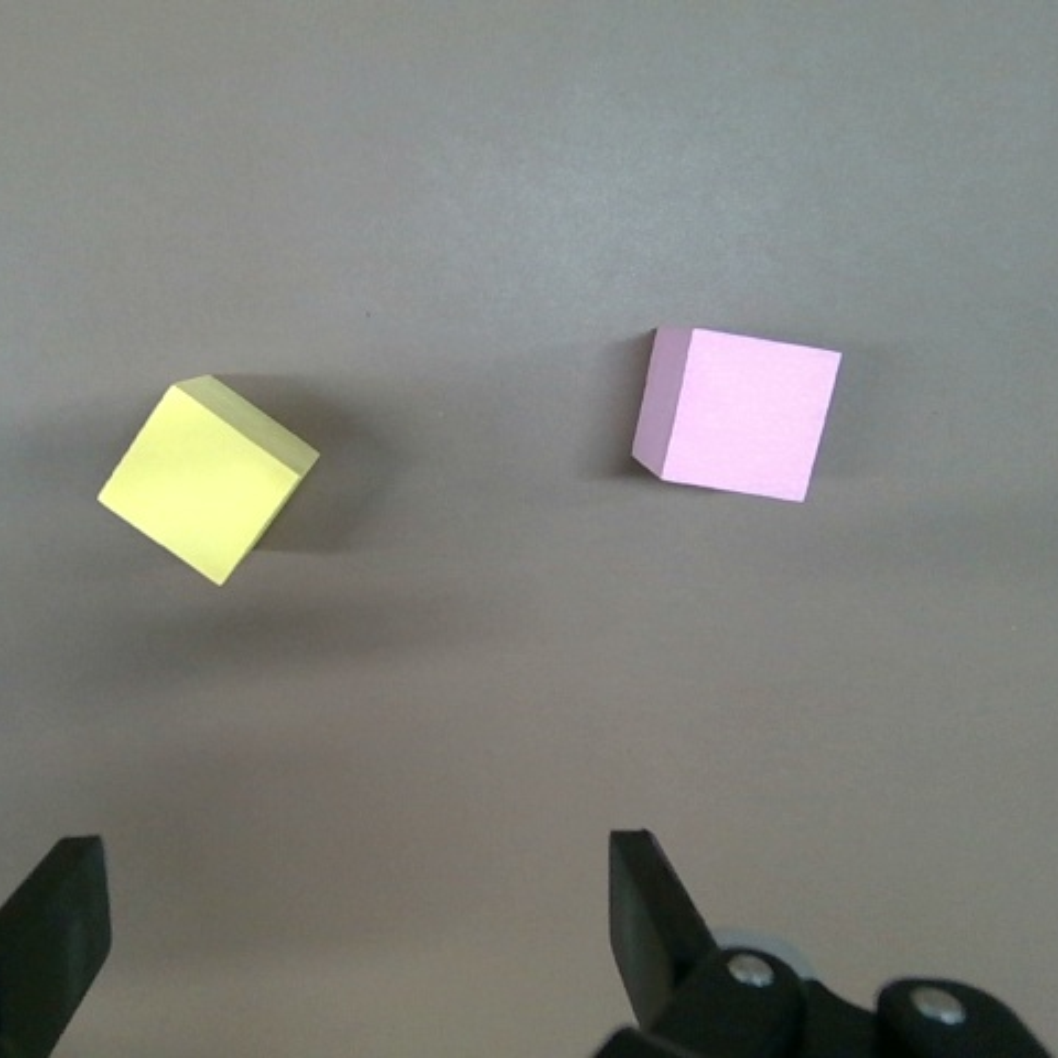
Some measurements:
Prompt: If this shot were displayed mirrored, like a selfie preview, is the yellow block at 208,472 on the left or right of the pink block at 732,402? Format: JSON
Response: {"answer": "right"}

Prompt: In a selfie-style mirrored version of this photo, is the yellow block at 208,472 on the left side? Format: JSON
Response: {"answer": "no"}

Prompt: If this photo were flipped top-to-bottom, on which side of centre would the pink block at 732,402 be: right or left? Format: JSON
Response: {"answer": "right"}

